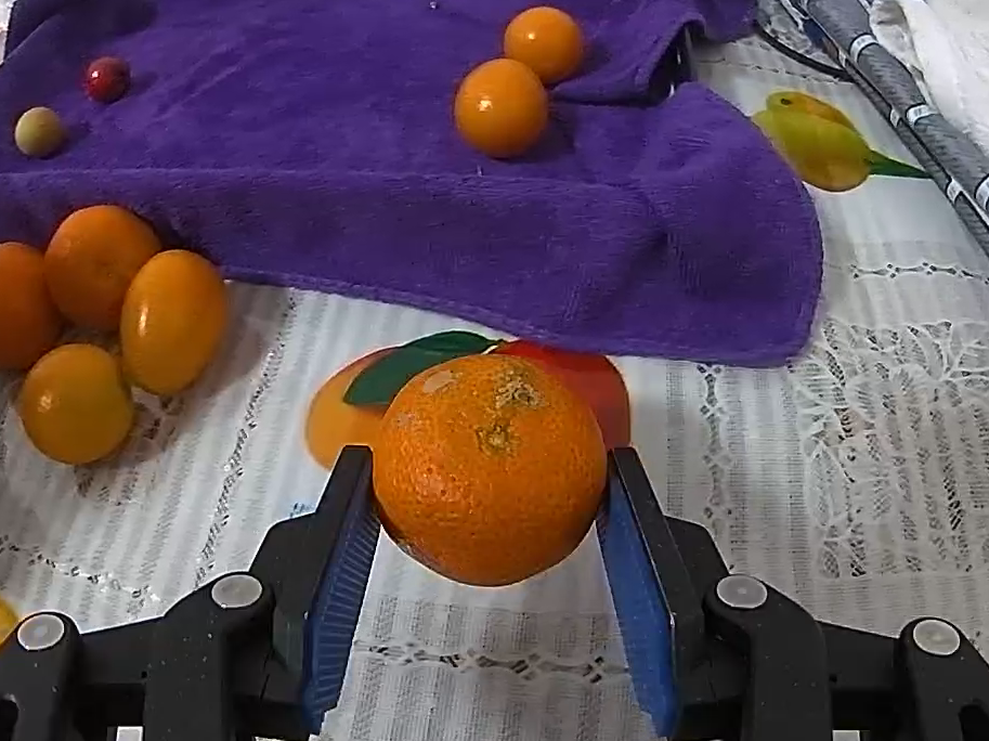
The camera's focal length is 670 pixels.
### Answer farther or closer: relative to the camera, which way must the purple towel seen at (280, 132) move to reach the orange seen at (490, 459)? Answer in JSON.
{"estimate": "closer"}

### camera fixed. does the purple towel seen at (280, 132) move left or right to get centred horizontally? Answer in JSON.
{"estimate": "right"}

### Which way must the purple towel seen at (280, 132) move to reach the orange seen at (490, 459), left or right? Answer in JSON.
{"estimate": "right"}

### If the orange seen at (490, 459) were slid to the purple towel seen at (280, 132), which way would it move in the image, down or up? Answer in JSON.
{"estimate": "up"}

### width of the orange seen at (490, 459) more than 1.7 centimeters? Answer in JSON.
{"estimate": true}

